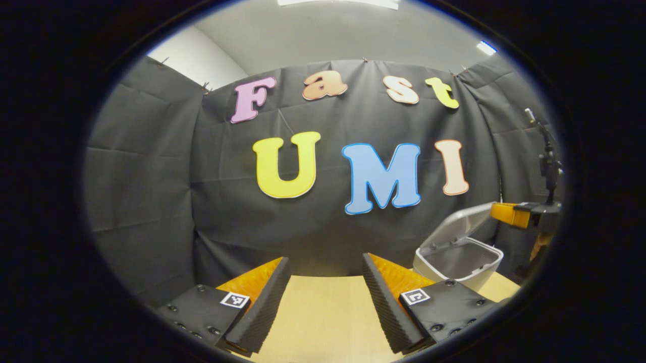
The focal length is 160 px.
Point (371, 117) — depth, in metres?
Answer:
Looking through the camera, point (371, 117) is about 0.55 metres away.
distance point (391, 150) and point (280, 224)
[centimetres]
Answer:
Point (280, 224) lies at a distance from point (391, 150) of about 53 centimetres.
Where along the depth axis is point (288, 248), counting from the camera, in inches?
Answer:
The distance from the camera to point (288, 248) is 24 inches.
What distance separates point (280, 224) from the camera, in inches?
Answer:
Point (280, 224) has a depth from the camera of 24 inches.
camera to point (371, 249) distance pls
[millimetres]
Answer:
Point (371, 249) is at a depth of 551 millimetres.
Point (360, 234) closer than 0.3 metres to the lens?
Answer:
No
